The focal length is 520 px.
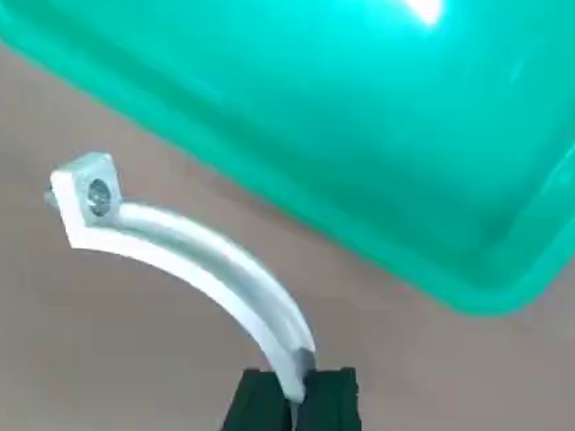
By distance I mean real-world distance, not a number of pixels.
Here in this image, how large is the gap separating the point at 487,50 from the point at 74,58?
20.3 centimetres

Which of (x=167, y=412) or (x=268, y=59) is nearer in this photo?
(x=268, y=59)

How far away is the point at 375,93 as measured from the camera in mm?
273

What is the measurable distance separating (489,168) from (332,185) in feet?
0.28

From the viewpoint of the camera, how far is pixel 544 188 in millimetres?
275

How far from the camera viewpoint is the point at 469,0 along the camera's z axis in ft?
0.83

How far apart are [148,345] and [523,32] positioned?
0.28 m

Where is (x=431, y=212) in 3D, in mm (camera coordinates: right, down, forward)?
(82, -2, 289)

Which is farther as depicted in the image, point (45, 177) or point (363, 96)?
point (45, 177)

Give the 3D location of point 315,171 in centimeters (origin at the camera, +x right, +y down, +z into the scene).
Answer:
(1.5, -2.4, 28.4)

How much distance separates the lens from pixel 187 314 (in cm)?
32.9

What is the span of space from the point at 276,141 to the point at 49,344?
20.3 centimetres

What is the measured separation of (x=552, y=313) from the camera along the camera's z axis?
0.30 metres

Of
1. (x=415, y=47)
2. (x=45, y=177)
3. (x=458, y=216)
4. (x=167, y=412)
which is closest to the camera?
(x=415, y=47)

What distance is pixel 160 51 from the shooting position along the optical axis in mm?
281

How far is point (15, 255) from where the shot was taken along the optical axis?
330 millimetres

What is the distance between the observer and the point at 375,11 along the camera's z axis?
261 millimetres

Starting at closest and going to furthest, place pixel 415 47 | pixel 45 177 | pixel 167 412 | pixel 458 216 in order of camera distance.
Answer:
pixel 415 47
pixel 458 216
pixel 45 177
pixel 167 412

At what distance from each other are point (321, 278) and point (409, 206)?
0.223 ft

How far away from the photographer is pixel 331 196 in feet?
0.90

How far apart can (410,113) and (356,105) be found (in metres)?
0.03

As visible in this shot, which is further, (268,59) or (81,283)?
(81,283)

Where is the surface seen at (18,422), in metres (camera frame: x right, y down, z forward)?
(-0.186, 0.144, 0.371)
